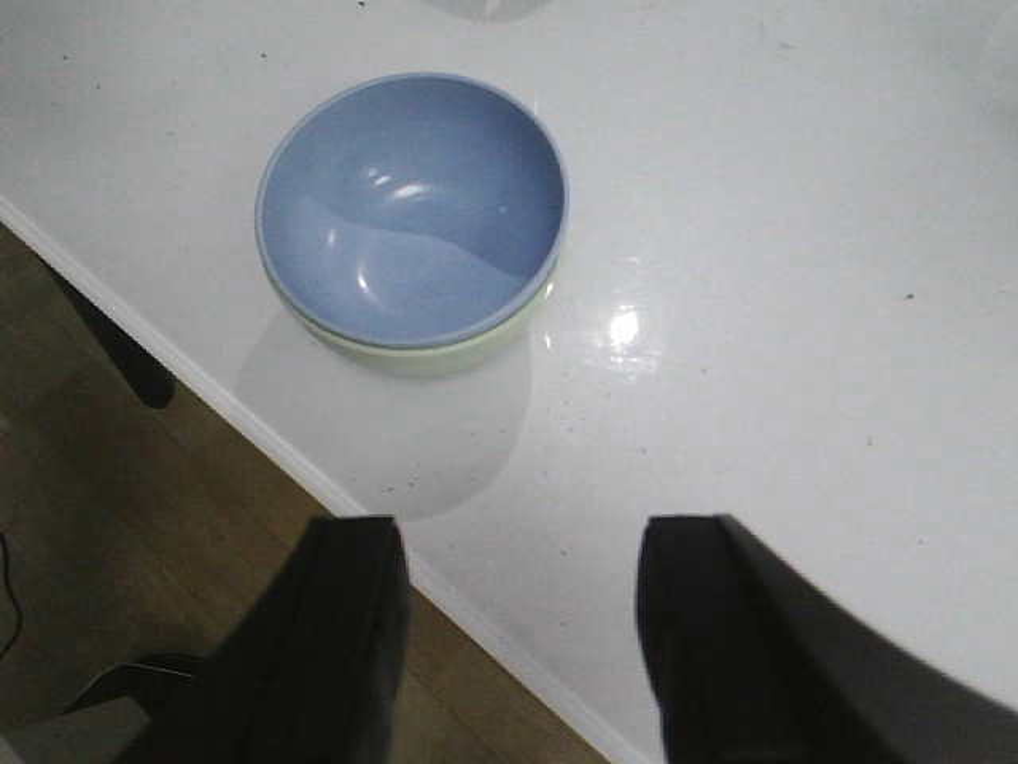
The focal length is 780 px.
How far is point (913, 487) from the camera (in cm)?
35.3
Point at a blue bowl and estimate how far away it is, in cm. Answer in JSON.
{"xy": [411, 198], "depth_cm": 39.4}
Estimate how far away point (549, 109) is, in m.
0.468
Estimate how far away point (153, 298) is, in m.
0.396
